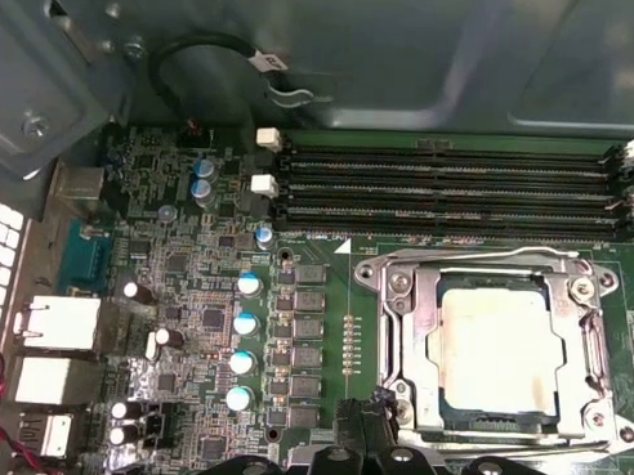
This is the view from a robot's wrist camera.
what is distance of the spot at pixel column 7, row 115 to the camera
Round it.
6 in.
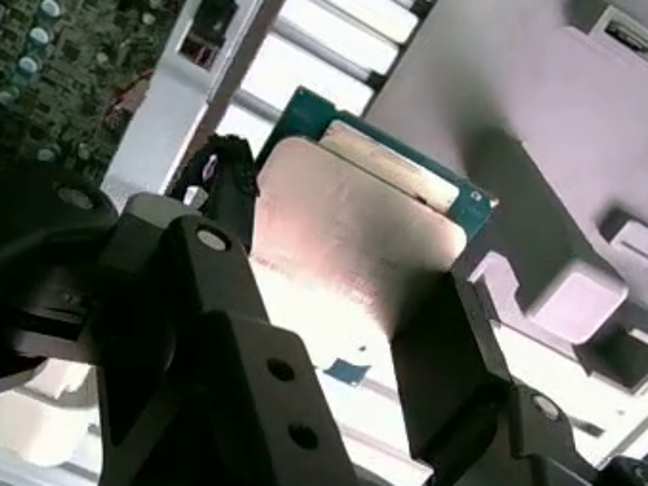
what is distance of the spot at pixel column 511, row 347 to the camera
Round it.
18 in.
